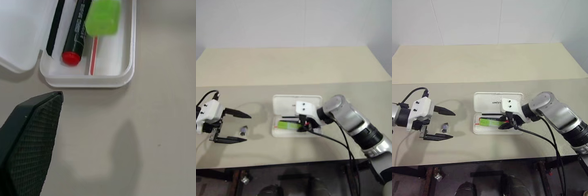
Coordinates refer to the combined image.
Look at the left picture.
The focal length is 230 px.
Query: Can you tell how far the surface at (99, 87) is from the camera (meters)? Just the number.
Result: 0.218
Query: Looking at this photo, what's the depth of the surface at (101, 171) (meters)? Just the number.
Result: 0.185
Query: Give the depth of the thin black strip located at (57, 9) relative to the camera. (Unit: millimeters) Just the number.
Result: 254
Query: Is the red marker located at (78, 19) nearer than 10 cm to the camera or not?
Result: no
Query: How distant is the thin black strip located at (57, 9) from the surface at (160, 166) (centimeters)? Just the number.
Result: 19.6
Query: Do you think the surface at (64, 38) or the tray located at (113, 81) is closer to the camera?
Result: tray located at (113, 81)
